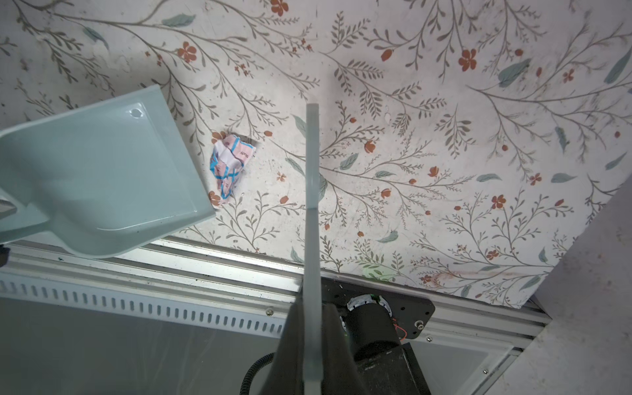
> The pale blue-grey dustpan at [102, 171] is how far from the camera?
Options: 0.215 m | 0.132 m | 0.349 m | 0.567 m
0.215 m
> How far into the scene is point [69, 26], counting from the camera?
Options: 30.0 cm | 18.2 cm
18.2 cm
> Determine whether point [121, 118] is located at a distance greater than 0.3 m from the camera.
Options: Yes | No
No
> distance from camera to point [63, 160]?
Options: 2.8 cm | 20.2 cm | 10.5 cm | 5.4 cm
20.2 cm
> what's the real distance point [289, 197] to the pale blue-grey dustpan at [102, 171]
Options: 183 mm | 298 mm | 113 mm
183 mm
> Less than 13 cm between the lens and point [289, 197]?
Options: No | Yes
No
